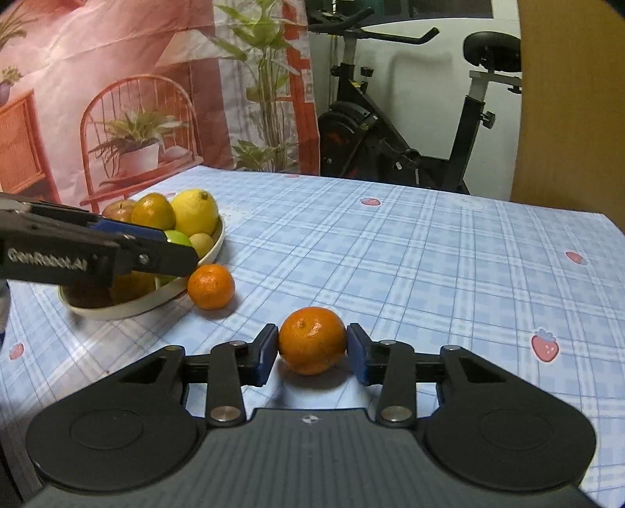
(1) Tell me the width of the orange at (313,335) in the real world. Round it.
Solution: Around 3 cm
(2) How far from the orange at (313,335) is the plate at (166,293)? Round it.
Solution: Around 13 cm
